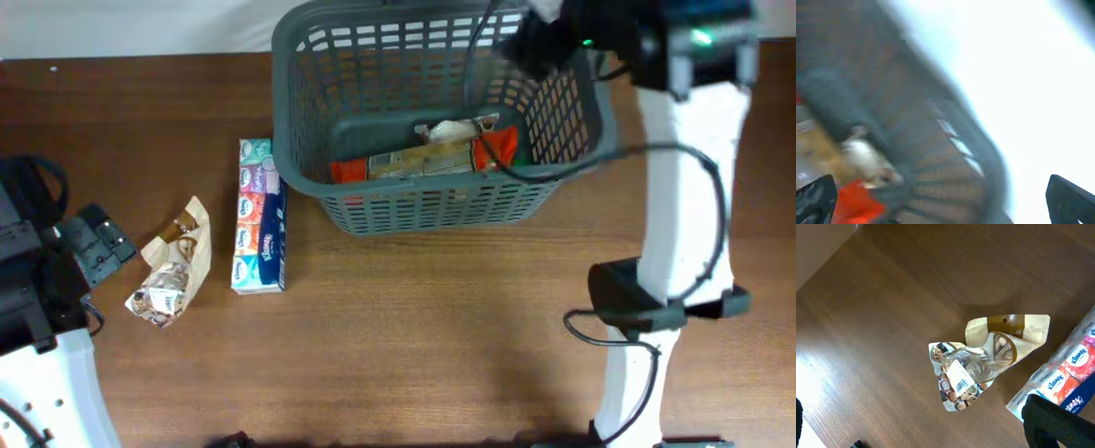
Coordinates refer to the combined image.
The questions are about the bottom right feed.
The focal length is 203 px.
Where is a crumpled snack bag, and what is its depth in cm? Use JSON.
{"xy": [972, 373], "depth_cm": 32.8}
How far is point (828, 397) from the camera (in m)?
0.425
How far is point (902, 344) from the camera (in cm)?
42.2
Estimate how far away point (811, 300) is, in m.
0.473
